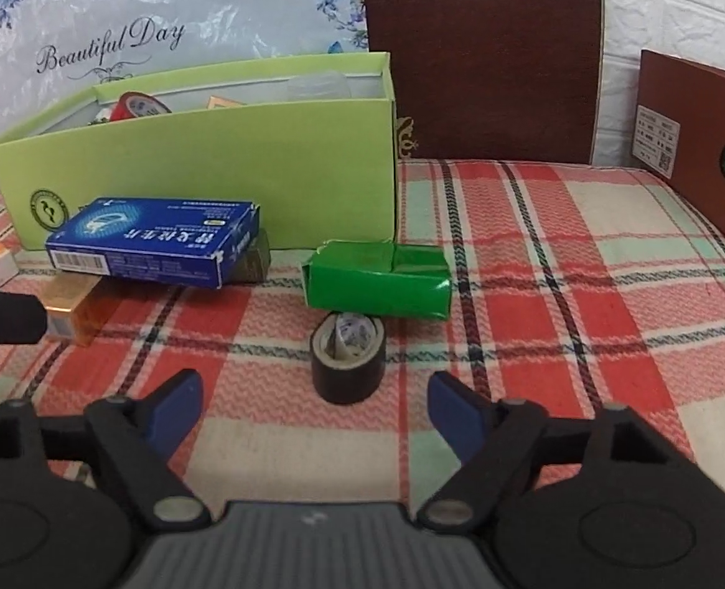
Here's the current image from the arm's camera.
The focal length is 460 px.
further back: the small green box seen at [378, 281] or the spot at pixel [501, 481] - the small green box seen at [378, 281]
further back: the spot at pixel [280, 40] or the spot at pixel [190, 185] - the spot at pixel [280, 40]
further back: the spot at pixel [705, 333] or the spot at pixel [23, 409] - the spot at pixel [705, 333]
further back: the spot at pixel [83, 17] or the spot at pixel [414, 248] - the spot at pixel [83, 17]
the small green box seen at [378, 281] to the spot at pixel [23, 409] dist - 142mm
